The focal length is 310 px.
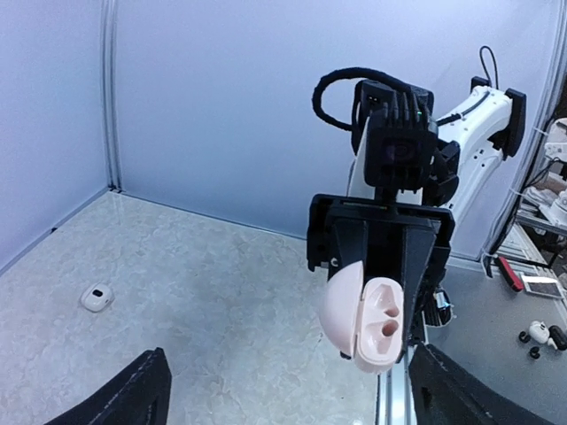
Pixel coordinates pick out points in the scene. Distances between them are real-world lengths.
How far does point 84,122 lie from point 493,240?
1.048m

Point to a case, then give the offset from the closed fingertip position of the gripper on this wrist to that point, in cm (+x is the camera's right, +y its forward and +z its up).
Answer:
(379, 323), offset (4.2, 3.7, 0.1)

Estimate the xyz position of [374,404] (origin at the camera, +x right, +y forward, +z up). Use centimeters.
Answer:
(12.5, 36.8, -26.6)

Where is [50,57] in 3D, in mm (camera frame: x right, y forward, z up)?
(-496, 473, 330)

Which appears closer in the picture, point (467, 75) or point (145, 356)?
point (145, 356)

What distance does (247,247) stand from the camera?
2.090ft

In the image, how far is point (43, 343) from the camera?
0.351 metres

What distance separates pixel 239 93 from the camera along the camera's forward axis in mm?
641

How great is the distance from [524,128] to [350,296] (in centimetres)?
45.6

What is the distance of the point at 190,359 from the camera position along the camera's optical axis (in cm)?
39.8

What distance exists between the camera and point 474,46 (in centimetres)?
48.3

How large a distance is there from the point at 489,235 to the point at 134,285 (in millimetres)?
789

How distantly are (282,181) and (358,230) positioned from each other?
547 mm

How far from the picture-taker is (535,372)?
39.6cm

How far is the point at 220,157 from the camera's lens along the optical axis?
28.52 inches

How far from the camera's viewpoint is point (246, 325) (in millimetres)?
469

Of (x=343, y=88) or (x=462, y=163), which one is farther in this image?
(x=343, y=88)

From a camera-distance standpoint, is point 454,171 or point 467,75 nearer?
point 454,171
